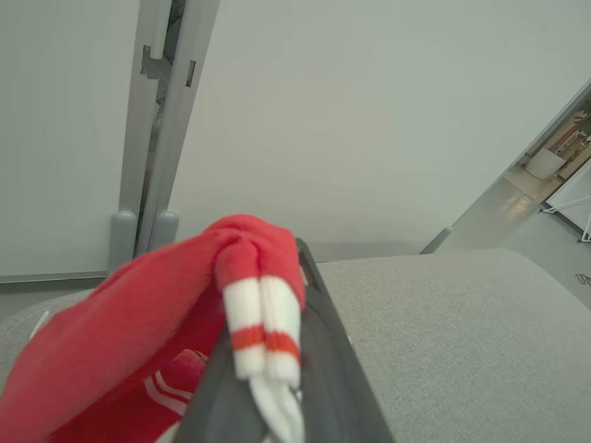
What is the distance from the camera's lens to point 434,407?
0.974 ft

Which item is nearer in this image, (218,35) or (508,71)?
(218,35)

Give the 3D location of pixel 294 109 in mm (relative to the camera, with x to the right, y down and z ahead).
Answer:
(-2, -183, 494)

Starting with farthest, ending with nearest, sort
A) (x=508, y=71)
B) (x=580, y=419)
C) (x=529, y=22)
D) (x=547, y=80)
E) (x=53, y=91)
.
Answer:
1. (x=547, y=80)
2. (x=508, y=71)
3. (x=529, y=22)
4. (x=580, y=419)
5. (x=53, y=91)

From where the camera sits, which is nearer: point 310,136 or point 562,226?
point 310,136

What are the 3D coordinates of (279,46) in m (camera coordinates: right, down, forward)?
(-0.022, -0.244, 0.415)

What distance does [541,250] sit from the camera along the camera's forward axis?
7.266ft

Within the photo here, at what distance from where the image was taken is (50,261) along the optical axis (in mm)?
488

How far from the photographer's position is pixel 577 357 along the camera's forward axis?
0.486m

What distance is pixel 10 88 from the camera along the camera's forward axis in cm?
30.9

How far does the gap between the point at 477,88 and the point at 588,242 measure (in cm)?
326.8

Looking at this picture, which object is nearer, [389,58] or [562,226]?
[389,58]

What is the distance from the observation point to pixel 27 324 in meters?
0.231

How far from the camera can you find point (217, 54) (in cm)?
38.9

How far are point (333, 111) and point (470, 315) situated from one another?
0.384 meters

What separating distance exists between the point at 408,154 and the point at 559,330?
426mm

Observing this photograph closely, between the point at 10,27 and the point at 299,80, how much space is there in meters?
0.356

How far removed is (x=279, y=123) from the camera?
0.500 meters

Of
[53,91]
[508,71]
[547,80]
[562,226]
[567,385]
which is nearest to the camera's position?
[53,91]

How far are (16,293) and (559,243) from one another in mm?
3306

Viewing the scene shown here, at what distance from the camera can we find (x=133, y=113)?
1.287 feet

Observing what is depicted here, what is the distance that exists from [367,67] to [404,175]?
0.327 meters

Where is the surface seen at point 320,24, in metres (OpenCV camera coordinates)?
(0.035, -0.275, 0.417)
